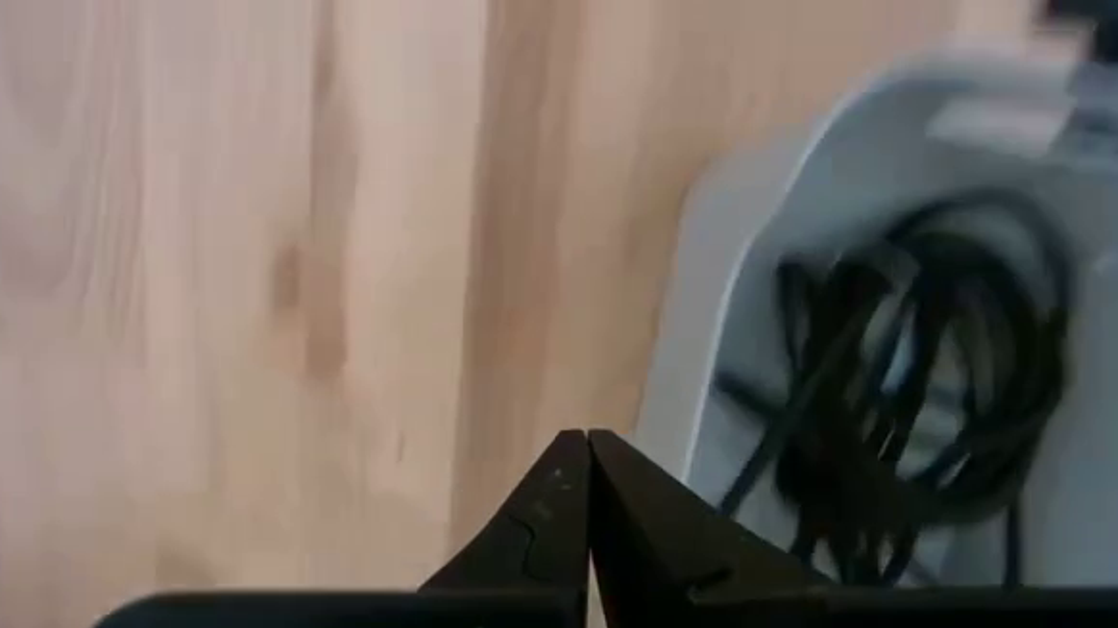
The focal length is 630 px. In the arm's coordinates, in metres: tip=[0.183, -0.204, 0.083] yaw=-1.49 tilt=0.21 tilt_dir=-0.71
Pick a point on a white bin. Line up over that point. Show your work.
White bin: at (821, 204)
Going straight down, the gripper lands at: (518, 353)
Offset right in the picture: about 0.092 m
Offset up in the picture: about 0.047 m
Picture right, in the arm's axes = (cos(yaw), sin(yaw)) = (cos(-1.49), sin(-1.49)) = (0.081, -0.997)
Picture up, in the arm's axes = (-sin(yaw), cos(yaw)) = (0.997, 0.081)
Move = offset right * picture right + offset up * picture up = 0.092 * (0.081, -0.997) + 0.047 * (0.997, 0.081) = (0.054, -0.088) m
Target = tip + move = (0.183, -0.204) + (0.054, -0.088) = (0.237, -0.292) m
Distance to move = sqrt(0.054^2 + (-0.088)^2) = 0.103 m
Lined up already (within 0.02 m)? 0.103 >= 0.02, so no
